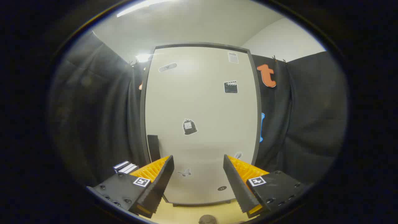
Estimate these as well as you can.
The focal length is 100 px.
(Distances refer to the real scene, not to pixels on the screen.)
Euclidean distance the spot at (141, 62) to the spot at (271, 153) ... 1.730 meters
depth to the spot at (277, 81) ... 0.595 meters
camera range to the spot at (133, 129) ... 0.811 meters
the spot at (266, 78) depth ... 0.615 meters
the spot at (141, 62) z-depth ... 0.880 meters
